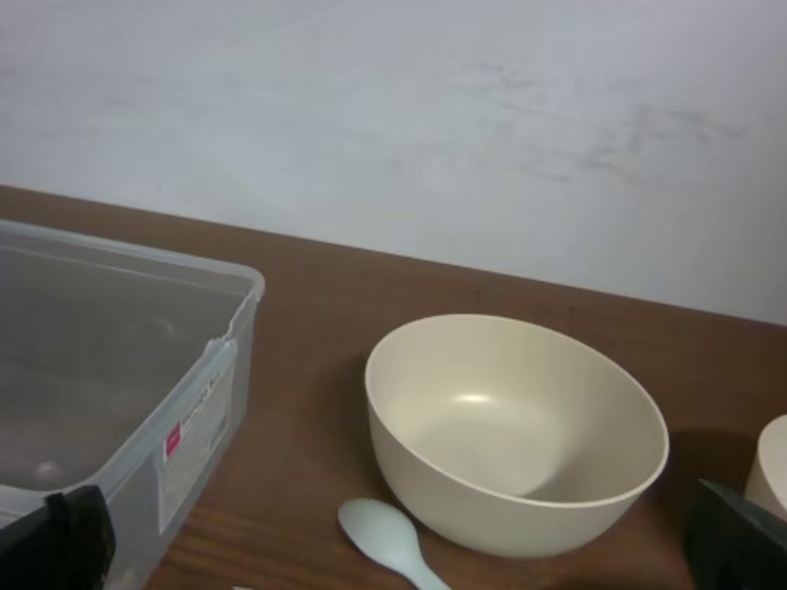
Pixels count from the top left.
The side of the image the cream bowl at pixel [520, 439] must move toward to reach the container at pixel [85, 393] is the left.
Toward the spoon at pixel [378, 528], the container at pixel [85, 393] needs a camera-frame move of 19.1cm to the right, 6.0cm down and 7.1cm back.
